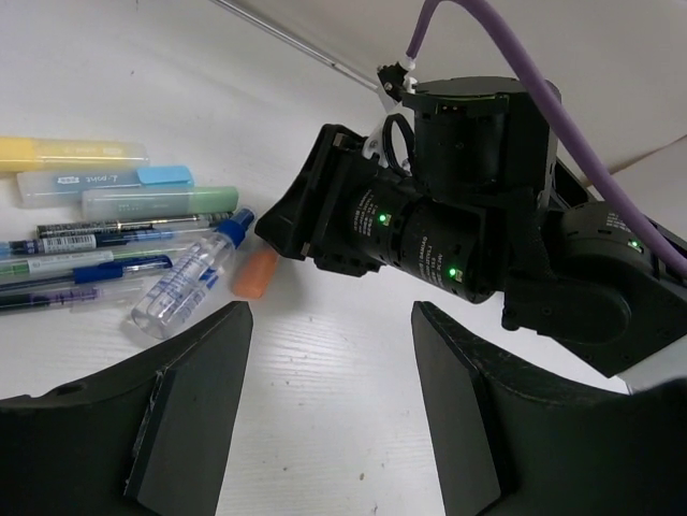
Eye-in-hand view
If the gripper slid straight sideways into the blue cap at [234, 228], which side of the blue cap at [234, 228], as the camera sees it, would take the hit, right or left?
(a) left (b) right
b
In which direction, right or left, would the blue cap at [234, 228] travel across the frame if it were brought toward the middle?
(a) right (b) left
a
